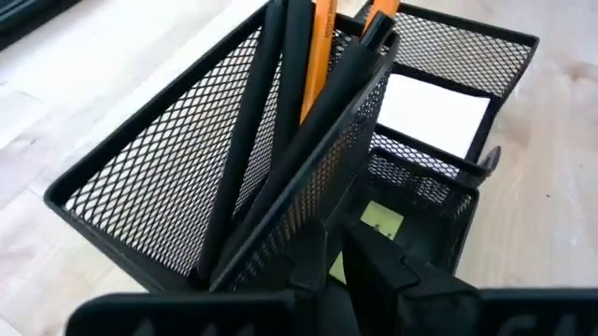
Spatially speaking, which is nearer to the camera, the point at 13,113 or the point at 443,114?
the point at 443,114

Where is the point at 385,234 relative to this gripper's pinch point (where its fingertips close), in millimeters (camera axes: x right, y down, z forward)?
(37, 17, 60)

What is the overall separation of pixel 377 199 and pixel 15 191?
0.794ft

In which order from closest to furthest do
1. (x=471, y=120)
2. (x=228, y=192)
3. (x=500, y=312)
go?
(x=500, y=312) → (x=228, y=192) → (x=471, y=120)

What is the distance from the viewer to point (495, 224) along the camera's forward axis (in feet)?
0.562

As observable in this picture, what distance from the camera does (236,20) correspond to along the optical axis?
0.967ft

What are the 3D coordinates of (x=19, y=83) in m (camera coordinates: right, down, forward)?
(-0.250, -0.078, 0.265)

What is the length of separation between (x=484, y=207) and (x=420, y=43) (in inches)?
4.95

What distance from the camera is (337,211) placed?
0.505ft

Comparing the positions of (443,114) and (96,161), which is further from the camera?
(443,114)

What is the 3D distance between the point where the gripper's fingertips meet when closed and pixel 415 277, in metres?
0.049

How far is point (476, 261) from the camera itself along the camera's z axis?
0.161 m

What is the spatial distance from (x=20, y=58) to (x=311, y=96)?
0.339 m

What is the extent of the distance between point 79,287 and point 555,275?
257 millimetres

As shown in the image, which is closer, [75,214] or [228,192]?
[75,214]

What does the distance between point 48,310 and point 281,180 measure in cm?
16.6

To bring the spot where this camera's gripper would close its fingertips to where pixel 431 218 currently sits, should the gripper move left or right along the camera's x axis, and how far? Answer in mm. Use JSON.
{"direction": "right", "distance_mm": 65}

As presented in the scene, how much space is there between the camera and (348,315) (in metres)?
0.144

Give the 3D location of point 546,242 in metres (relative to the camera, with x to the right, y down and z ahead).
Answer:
(0.134, 0.039, 0.164)

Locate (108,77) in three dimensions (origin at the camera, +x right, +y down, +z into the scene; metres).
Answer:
(-0.168, -0.082, 0.262)

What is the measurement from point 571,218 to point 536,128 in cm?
6.6

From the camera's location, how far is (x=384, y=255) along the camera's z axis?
0.073 meters

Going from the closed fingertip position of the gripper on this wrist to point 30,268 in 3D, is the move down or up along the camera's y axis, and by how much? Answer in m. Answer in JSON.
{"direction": "down", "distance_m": 0.038}

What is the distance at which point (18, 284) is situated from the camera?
171mm

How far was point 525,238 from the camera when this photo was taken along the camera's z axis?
0.166 meters

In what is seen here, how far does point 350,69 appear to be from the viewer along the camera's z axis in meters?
0.092

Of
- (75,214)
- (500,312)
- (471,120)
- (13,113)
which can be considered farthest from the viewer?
(13,113)
